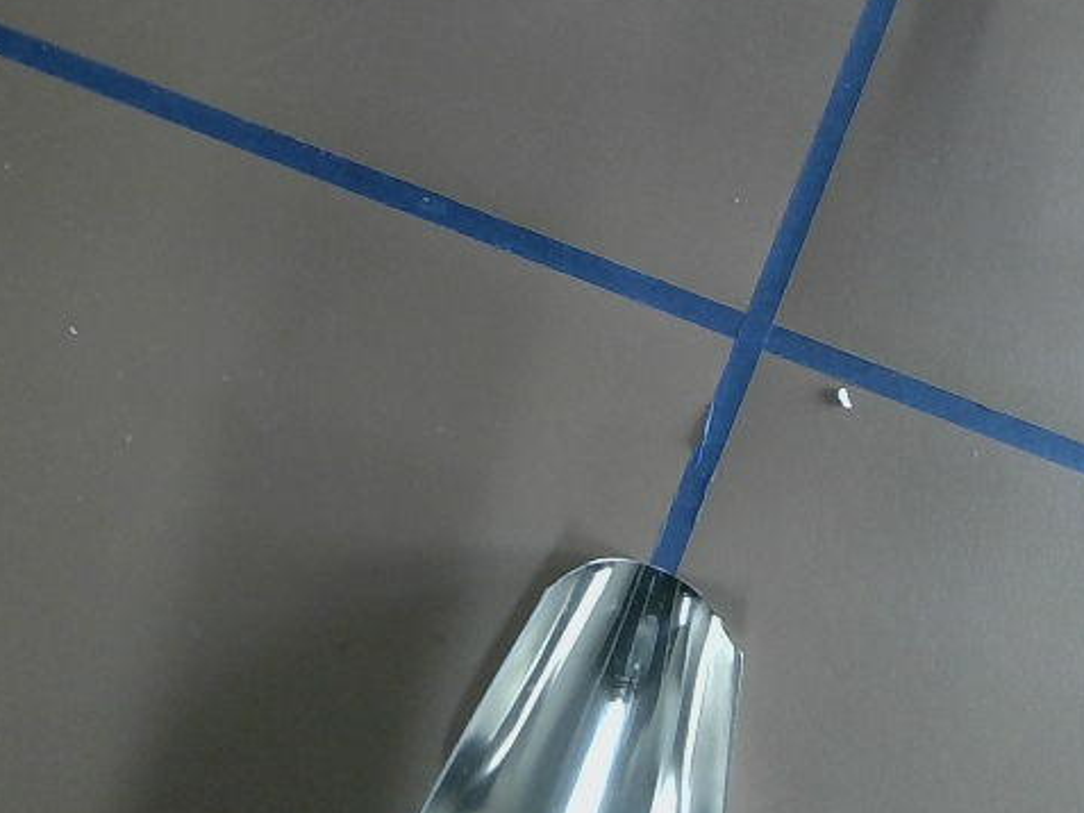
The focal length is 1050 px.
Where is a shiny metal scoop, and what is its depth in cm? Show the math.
Pixel: (589, 761)
Edge pixels: (476, 712), (731, 743)
Apparent size = √((731 − 476)² + (743 − 712)²) = 257 px
Real size ≈ 8.6 cm
Distance = focal length × real size ÷ apparent size = 1050 × 8.6 ÷ 257 = 35.1 cm
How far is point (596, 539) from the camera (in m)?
0.363
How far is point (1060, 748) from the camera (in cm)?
37.3
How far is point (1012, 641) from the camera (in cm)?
37.3
